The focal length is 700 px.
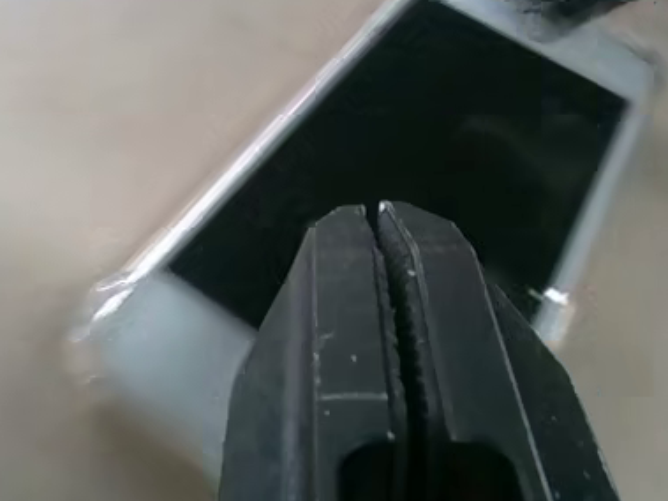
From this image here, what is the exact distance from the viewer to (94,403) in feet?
0.330

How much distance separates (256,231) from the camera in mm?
117

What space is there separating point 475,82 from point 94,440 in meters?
0.099

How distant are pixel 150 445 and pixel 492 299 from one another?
56 mm

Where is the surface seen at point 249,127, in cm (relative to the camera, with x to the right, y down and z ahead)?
(-1.6, -2.4, 13.2)

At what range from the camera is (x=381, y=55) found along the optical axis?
0.144m

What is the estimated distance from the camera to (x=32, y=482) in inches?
3.68

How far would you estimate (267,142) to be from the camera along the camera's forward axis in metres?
0.129

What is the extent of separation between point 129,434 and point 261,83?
0.073m

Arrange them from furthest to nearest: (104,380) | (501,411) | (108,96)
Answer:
(108,96), (104,380), (501,411)

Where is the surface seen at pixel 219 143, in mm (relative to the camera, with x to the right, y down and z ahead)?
(-22, -20, 129)

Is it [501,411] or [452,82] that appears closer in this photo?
[501,411]

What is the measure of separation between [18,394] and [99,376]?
1.1 centimetres

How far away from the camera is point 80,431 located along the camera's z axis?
9.8 cm

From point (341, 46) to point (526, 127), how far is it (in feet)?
0.141

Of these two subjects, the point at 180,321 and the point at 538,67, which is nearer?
the point at 180,321

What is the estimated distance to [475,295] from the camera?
0.228 ft

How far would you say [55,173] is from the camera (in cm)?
12.0

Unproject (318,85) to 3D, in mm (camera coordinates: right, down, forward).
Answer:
(-3, -33, 139)

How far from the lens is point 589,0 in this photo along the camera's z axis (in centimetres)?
13.5

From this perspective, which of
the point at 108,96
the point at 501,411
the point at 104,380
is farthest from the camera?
the point at 108,96

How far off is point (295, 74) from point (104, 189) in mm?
47
